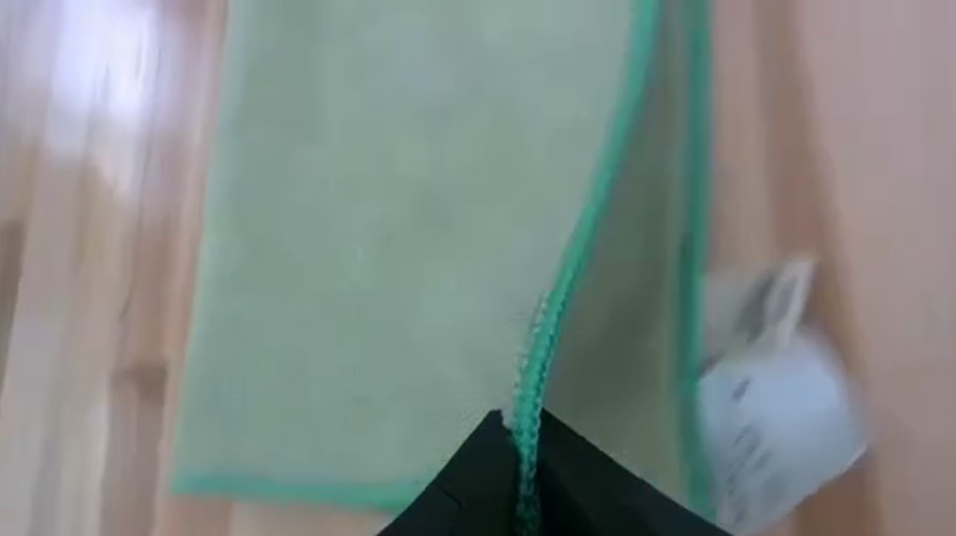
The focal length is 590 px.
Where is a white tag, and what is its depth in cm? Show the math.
Position in the image: (778, 416)
Edge pixels: (744, 353), (800, 501)
Size in pixels = √((800 - 744)² + (501 - 353)²) = 158 px
Real size ≈ 3.5 cm
Depth = focal length · real size / size in pixels = 590 · 3.5 / 158 = 13.1 cm
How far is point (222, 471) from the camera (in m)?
0.216
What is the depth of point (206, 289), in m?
0.229
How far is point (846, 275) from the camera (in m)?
0.137
